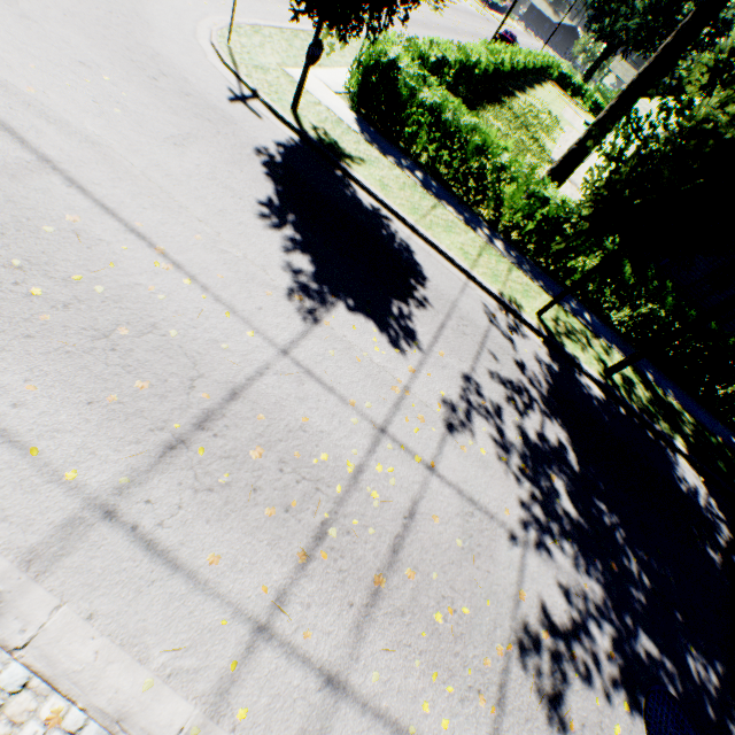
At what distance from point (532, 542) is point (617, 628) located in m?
1.69

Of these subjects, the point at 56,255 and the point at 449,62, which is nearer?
the point at 56,255

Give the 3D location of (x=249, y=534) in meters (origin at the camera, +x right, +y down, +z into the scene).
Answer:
(-1.21, 1.71, 3.77)

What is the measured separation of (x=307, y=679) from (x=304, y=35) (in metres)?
17.0

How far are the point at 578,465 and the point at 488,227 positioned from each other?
7309mm

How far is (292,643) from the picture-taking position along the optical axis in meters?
3.46

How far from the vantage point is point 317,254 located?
673cm

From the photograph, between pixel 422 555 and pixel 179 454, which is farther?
pixel 422 555

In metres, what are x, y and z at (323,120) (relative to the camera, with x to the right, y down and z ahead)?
(-1.16, -6.49, 9.64)

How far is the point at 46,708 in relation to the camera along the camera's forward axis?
259 centimetres

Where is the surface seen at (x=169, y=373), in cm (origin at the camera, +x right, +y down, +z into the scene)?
(-230, 7, 427)

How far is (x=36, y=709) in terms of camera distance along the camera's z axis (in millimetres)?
2564

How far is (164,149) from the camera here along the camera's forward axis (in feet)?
20.7

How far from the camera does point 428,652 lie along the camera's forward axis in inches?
157

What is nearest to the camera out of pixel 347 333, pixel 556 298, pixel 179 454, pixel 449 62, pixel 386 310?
pixel 179 454

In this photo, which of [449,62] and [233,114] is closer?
[233,114]

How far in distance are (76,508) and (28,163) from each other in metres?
4.72

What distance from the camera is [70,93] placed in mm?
5945

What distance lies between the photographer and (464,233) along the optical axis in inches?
394

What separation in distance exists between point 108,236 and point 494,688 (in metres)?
7.25

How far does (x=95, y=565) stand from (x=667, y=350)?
46.8 feet

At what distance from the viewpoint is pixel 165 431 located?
12.9ft

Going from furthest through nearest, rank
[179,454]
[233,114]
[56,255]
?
[233,114] → [56,255] → [179,454]
